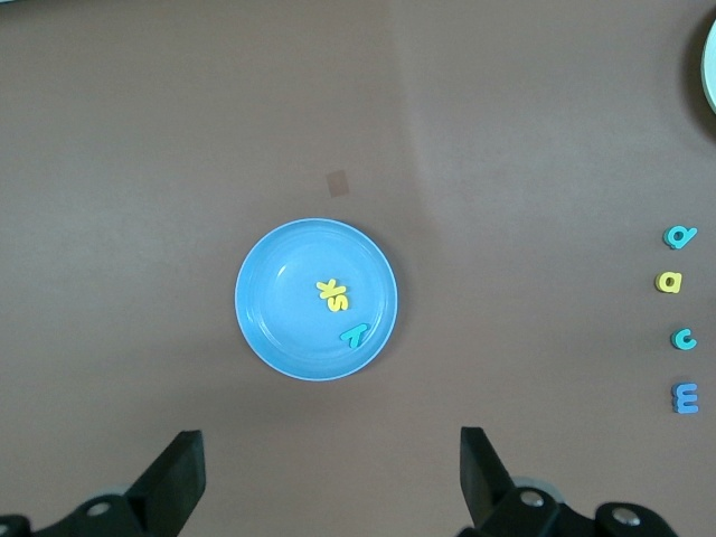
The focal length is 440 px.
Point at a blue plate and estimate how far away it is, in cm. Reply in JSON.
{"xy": [289, 324], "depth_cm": 54.8}
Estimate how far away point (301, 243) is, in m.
0.538
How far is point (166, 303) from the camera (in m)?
0.563
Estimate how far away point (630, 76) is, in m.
0.508
